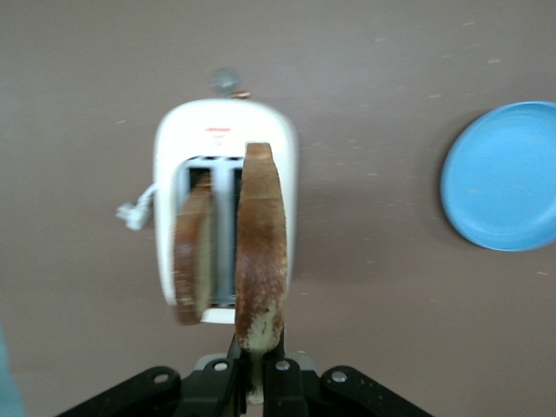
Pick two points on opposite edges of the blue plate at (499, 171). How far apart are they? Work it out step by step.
Actual span: about 19.0 cm
Edge pixels: (498, 109), (498, 249)
Span in the image = 249 - 109 = 140 px
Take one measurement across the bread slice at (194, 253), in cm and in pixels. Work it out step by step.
Actual span: about 11.7 cm
Edge pixels: (194, 187), (194, 323)
Span in the image = 323 - 187 = 136 px
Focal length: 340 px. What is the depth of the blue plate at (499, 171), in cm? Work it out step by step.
Distance = focal length * actual span / span in the image = 340 * 19.0 / 140 = 46.1 cm
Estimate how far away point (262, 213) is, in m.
0.13
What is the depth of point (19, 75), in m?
0.44
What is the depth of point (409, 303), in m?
0.51
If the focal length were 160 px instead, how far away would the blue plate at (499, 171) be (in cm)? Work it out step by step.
Distance = focal length * actual span / span in the image = 160 * 19.0 / 140 = 21.7 cm
